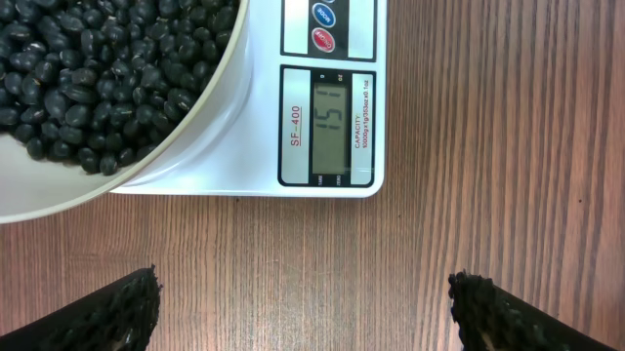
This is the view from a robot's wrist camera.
**Question:** is the point at (115, 322) nearer to camera compared to the beans @ (98, 68)
(yes/no)
**Answer:** yes

**Question:** What distance is the lit scale display @ (330, 122) from the camera at, in cm?
**Answer:** 18.0 cm, roughly.

**Question:** Would you say the point at (173, 226) is behind the point at (134, 32), depth-wise, from the camera's view? (yes/no)
**Answer:** yes

**Question:** How much distance separates the camera from the point at (116, 35), in cm?
**Answer:** About 14.5 cm from the camera.

**Question:** Say the depth of the point at (382, 274). Answer in cm.
**Answer:** Maybe 20.1 cm.

**Question:** How much distance separates the camera from the point at (215, 161), in cm?
**Answer:** Around 17.3 cm.

**Question:** Straight-line distance, the beans @ (98, 68) to the lit scale display @ (330, 122), in cm?
**Answer:** Straight line: 11.5 cm.

**Question:** How much distance separates the camera from the point at (23, 23), in cm?
**Answer:** I'd estimate 14.2 cm.

